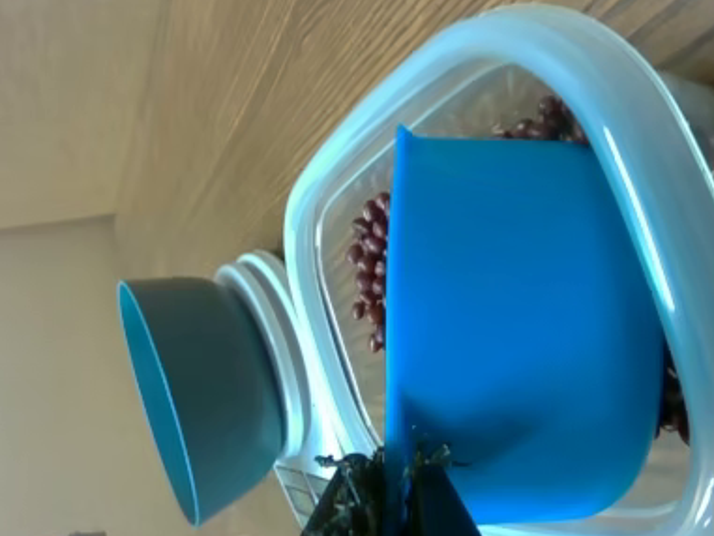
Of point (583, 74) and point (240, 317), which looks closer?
point (583, 74)

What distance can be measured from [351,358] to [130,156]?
751 millimetres

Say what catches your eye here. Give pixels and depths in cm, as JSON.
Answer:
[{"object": "scoop", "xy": [516, 325], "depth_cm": 10.1}, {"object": "bowl", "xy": [197, 400], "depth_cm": 34.4}, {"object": "tub", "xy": [713, 306], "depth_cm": 8.7}]

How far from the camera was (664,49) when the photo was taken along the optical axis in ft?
0.507

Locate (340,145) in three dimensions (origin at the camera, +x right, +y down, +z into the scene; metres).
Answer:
(-0.004, -0.034, 0.170)

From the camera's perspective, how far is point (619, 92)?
92 millimetres

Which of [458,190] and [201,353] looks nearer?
[458,190]

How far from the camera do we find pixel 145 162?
2.606 feet

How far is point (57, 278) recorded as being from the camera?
1.153 metres

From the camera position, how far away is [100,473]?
1127 millimetres

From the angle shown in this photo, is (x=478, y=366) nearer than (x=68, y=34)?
Yes

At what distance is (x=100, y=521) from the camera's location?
111.4 centimetres

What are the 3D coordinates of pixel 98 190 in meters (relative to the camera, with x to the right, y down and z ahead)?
(-0.418, -0.127, 1.027)

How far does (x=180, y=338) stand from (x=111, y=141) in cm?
57.8

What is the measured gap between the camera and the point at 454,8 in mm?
224

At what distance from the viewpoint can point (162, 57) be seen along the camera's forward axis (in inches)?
23.98

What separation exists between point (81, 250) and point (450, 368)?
3.935ft

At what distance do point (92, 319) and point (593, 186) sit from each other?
1188 mm
